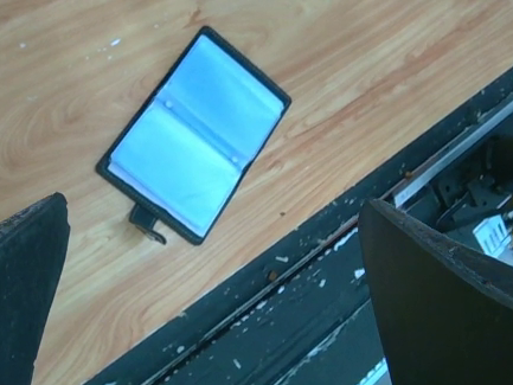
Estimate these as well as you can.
[INFO] the card holder size along longest axis: 169 mm
[INFO] grip width for the card holder: 102 mm
[INFO] the card holder z distance from camera: 418 mm
